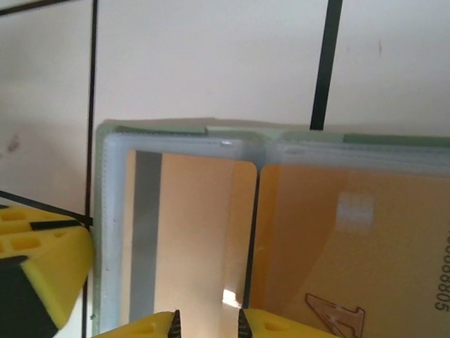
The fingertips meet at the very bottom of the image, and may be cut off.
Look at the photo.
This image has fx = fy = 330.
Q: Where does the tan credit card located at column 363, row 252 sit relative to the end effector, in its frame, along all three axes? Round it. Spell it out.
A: Four centimetres to the right, two centimetres up, zero centimetres forward.
